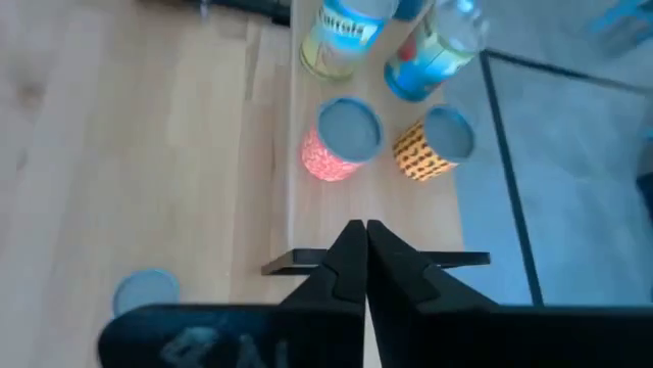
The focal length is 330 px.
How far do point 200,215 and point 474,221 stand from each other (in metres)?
1.525

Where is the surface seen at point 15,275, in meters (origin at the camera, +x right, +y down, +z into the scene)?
(-0.325, 0.099, 0.343)

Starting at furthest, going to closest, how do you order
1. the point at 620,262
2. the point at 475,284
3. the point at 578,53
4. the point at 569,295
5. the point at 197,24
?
1. the point at 578,53
2. the point at 620,262
3. the point at 569,295
4. the point at 475,284
5. the point at 197,24

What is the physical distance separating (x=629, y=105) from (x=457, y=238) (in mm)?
3036

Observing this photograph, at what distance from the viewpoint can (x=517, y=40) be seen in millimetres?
2226

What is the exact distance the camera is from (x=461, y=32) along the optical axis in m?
0.323

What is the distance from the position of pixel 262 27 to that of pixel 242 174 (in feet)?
0.855

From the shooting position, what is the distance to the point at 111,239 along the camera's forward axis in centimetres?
38.1

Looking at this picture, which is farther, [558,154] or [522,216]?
[558,154]

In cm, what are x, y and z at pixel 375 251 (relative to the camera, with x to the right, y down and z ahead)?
(1.3, 1.7, 8.2)

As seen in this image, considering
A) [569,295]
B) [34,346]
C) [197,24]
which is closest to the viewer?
[34,346]

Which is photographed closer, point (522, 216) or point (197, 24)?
point (197, 24)

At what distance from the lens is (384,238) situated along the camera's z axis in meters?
0.089

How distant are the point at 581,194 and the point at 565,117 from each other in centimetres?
53.2

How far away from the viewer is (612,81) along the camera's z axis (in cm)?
246.2

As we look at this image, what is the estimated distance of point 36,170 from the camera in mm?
377

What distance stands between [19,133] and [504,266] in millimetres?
1817

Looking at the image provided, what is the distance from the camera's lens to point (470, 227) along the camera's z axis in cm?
161.4

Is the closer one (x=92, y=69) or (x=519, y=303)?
(x=92, y=69)

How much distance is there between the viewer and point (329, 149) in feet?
0.925

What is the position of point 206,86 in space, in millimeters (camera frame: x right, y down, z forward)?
(-172, -139, 479)

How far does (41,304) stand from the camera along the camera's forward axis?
0.342 metres

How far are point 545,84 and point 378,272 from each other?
2638 millimetres
